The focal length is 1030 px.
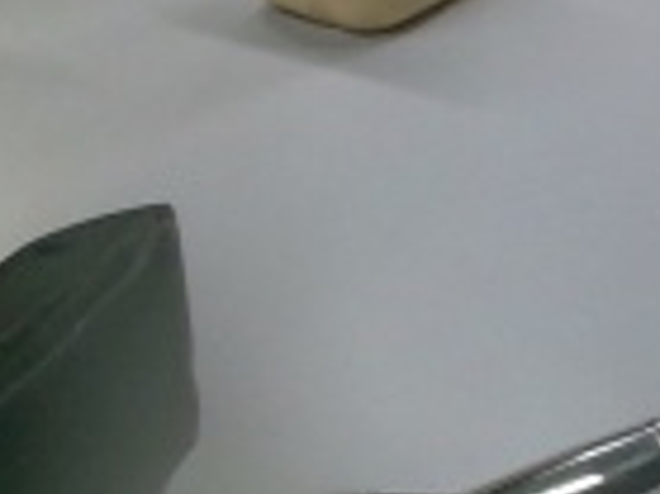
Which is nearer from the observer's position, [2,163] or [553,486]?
[553,486]

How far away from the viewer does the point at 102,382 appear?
8.1cm

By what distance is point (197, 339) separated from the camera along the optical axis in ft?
0.92

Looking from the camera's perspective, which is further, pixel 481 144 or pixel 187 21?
pixel 187 21

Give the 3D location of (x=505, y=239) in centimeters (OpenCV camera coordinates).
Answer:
(4.9, -0.2, 28.7)

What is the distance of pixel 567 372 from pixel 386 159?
115 millimetres

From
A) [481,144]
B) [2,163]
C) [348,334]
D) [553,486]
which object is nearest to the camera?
[553,486]

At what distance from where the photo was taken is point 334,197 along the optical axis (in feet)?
1.05

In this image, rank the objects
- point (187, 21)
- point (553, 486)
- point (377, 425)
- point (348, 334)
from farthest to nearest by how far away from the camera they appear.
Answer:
point (187, 21) > point (348, 334) > point (377, 425) > point (553, 486)

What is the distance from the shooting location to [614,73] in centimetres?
35.3

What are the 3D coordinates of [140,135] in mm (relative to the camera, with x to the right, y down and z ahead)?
(-61, -38, 373)

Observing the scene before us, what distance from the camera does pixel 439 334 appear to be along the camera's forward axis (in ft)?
0.86

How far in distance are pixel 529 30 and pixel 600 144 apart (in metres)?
0.09

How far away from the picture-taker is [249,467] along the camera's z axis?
0.24 metres

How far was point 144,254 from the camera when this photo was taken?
8.6 cm

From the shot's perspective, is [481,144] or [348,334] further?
[481,144]

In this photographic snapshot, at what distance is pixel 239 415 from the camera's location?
253mm

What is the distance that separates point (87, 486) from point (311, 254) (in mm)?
220

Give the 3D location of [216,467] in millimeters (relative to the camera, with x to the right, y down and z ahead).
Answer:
(-23, 48, 242)

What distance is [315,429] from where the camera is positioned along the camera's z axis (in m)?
0.24

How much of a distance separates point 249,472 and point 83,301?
0.17 m
